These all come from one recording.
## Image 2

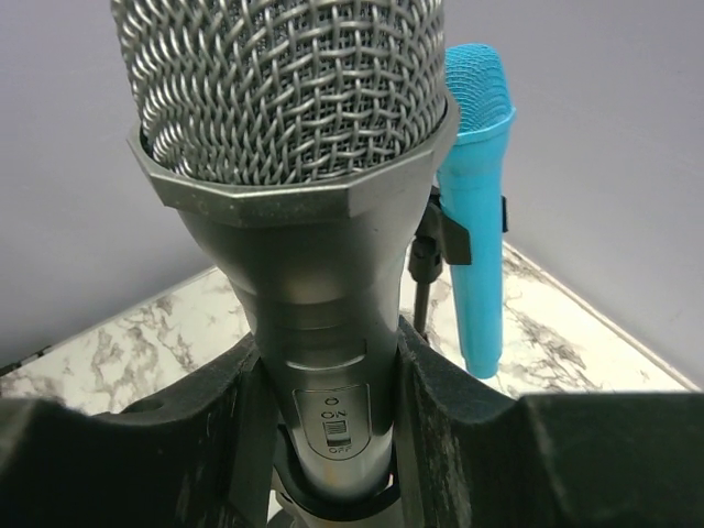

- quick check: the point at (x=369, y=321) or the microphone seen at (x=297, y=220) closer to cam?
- The microphone seen at (x=297, y=220) is closest.
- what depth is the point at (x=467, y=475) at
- The depth is 5.4 cm.
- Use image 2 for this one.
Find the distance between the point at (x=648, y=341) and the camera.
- Somewhere near 53.8 cm.
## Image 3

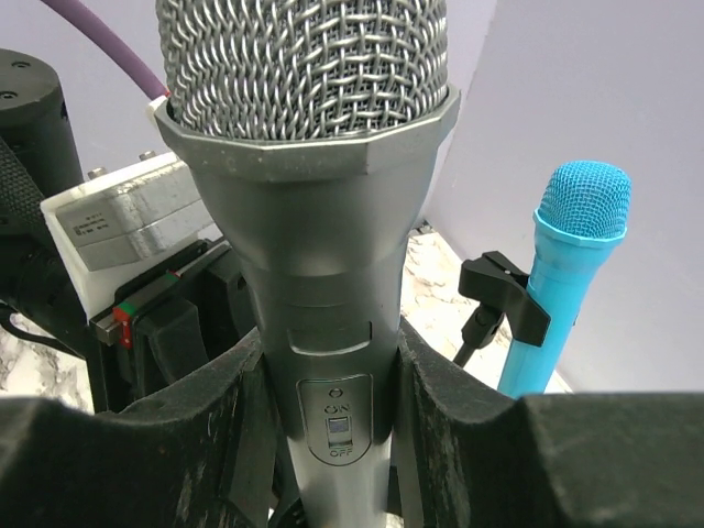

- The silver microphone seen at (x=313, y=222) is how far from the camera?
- That's 6.7 cm.
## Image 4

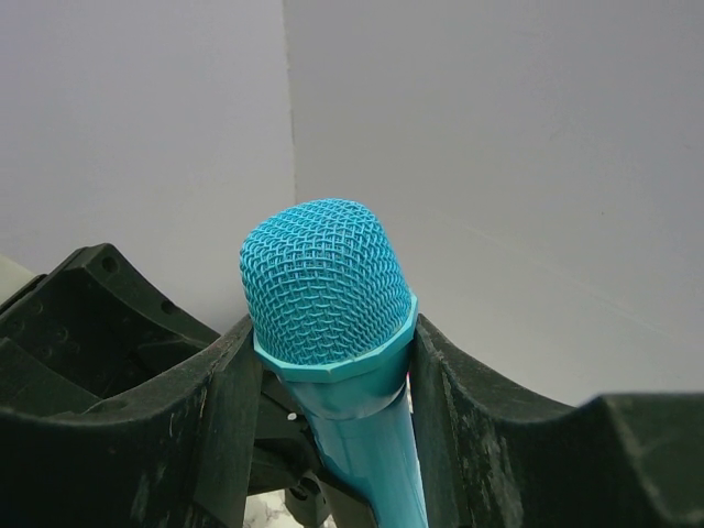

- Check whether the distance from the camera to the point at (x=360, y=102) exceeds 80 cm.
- no
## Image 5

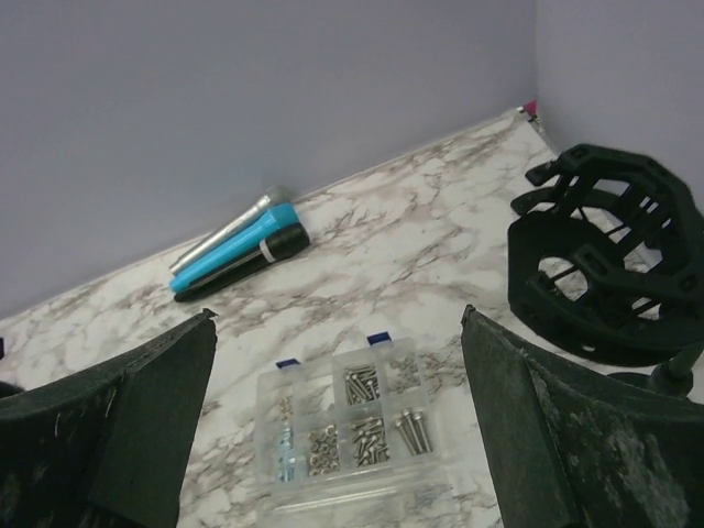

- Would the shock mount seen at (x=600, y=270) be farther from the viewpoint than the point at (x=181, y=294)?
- no
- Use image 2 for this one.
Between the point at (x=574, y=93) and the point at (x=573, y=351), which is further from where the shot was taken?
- The point at (x=573, y=351) is the farther one.
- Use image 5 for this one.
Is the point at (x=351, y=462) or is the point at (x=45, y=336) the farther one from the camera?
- It's the point at (x=45, y=336).
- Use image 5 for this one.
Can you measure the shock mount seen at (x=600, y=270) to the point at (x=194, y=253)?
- Best guess: 66.0 cm.
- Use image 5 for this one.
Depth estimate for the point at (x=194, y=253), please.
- Roughly 71.7 cm.
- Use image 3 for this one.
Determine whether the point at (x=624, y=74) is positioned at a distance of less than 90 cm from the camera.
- yes
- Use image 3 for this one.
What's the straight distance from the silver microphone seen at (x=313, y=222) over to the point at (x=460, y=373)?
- About 4.9 cm apart.
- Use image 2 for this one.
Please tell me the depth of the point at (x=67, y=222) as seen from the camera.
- It's roughly 55.0 cm from the lens.
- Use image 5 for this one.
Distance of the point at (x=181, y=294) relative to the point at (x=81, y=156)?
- Estimated: 25.1 cm.
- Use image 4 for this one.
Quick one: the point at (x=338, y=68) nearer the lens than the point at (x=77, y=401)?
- no
